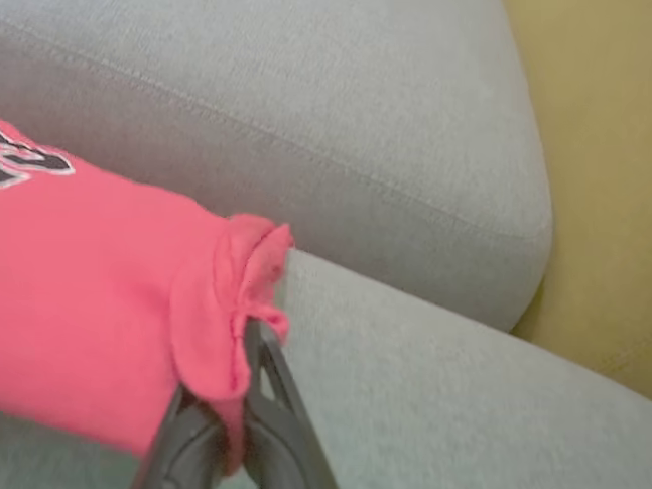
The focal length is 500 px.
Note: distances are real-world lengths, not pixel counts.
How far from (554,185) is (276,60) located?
309 millimetres

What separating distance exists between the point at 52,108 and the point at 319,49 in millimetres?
225

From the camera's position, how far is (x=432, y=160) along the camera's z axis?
421 millimetres

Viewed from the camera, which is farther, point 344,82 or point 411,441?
point 344,82

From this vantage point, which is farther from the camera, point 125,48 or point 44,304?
point 125,48

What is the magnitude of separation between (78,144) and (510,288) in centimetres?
37.2

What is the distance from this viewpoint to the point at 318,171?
0.393 m

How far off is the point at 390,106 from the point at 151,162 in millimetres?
198

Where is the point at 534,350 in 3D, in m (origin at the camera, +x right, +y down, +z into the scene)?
(0.118, 0.062, 0.306)

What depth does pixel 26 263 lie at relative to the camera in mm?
142

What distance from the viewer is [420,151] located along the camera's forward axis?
0.421 meters

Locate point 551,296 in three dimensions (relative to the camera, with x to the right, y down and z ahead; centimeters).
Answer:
(19.3, 4.8, 47.2)

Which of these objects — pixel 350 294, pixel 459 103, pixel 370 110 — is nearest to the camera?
pixel 350 294

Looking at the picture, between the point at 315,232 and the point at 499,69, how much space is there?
338 mm

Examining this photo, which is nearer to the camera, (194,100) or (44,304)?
(44,304)

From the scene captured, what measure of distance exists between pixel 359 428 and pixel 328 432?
1.4 cm

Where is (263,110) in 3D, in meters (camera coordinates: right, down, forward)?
(-0.048, -0.101, 0.389)

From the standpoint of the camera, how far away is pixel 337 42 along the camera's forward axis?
462mm

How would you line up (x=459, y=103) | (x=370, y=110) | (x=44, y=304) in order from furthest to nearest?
1. (x=459, y=103)
2. (x=370, y=110)
3. (x=44, y=304)

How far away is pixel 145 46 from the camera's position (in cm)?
37.9

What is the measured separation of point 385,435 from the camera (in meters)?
0.190

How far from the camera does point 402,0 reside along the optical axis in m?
0.597

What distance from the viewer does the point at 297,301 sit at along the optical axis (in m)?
0.227
